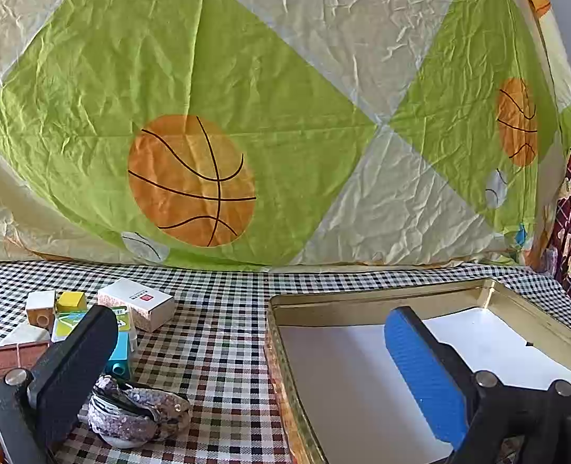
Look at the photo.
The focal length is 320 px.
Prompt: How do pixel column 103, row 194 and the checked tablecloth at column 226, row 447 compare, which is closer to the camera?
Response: The checked tablecloth at column 226, row 447

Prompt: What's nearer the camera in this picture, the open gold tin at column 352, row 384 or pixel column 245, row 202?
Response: The open gold tin at column 352, row 384

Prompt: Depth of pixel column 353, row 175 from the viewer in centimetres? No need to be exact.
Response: 41 cm

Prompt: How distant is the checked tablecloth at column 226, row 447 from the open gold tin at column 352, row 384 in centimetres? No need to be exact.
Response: 11 cm

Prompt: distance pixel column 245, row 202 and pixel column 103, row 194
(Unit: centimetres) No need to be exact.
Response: 18 cm

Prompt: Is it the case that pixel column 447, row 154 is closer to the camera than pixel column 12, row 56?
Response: No

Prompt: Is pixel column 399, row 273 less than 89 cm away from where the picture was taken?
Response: Yes

